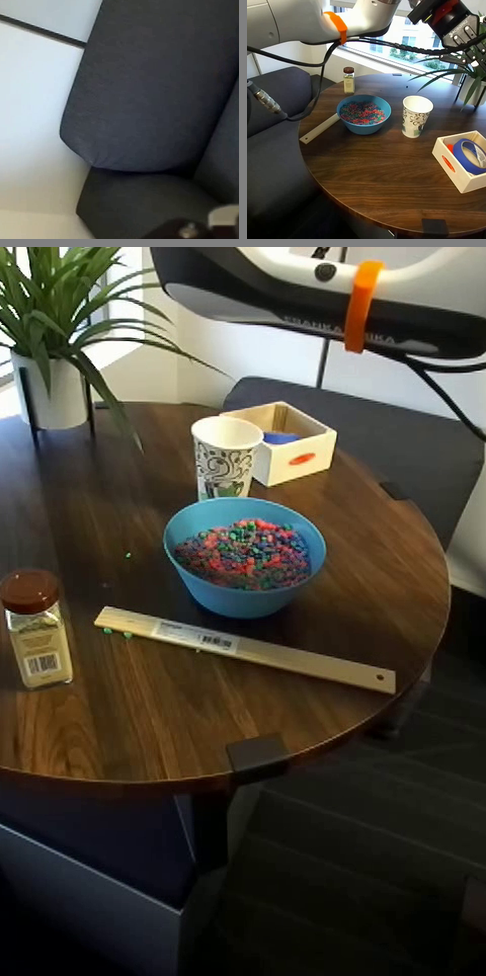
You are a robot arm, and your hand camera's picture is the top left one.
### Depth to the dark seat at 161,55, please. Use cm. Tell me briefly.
Depth: 136 cm.

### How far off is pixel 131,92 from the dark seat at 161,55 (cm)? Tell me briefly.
13 cm

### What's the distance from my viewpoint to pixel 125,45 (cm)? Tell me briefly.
139 cm from the camera.

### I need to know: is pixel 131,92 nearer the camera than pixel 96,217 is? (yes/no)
yes

